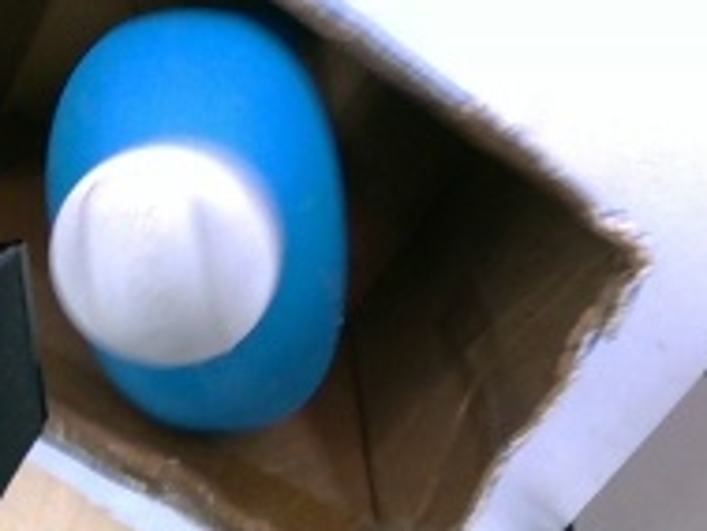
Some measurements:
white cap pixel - (158, 252)
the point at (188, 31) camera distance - 13.5 cm
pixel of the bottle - (230, 170)
